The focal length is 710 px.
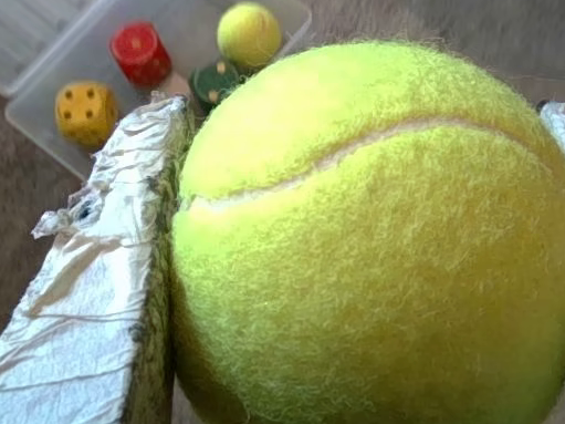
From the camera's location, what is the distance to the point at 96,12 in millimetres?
789

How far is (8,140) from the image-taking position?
76.6cm

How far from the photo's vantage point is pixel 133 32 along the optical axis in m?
0.729

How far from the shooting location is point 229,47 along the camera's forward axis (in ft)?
2.365

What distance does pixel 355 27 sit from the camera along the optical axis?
0.774 metres

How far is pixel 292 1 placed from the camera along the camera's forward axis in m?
0.706

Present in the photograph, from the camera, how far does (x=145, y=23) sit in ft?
2.409

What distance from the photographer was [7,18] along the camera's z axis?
2.611 ft

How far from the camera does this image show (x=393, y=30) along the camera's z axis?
770 millimetres
